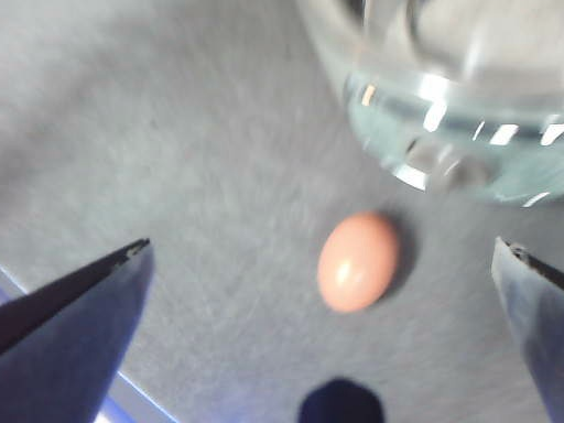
estimated width of the egg @ [359, 262]: 4.6 centimetres.
nearer to lens (the pot @ [502, 170] / the egg @ [359, 262]): The pot.
